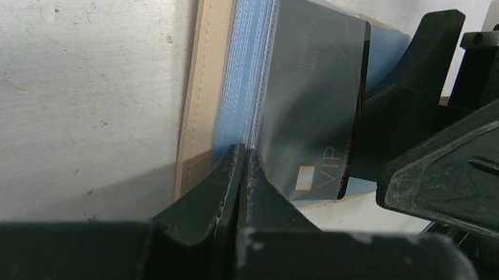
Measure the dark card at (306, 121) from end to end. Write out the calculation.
True span ≈ 8.1 cm
Edge pixels: (295, 198), (324, 7)
Span in the image = √((324 - 295)² + (198 - 7)²) = 193 px
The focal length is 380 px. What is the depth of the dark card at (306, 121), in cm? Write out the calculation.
Depth = focal length × true span / span in the image = 380 × 8.1 / 193 = 15.9 cm
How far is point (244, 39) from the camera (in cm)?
14.0
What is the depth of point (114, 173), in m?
0.121
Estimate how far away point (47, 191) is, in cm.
10.7
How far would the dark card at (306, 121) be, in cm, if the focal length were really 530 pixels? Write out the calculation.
Depth = focal length × true span / span in the image = 530 × 8.1 / 193 = 22.2 cm
